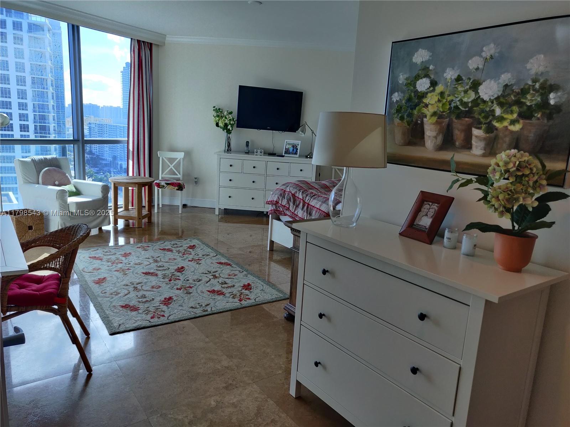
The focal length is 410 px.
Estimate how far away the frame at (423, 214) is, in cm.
191.5
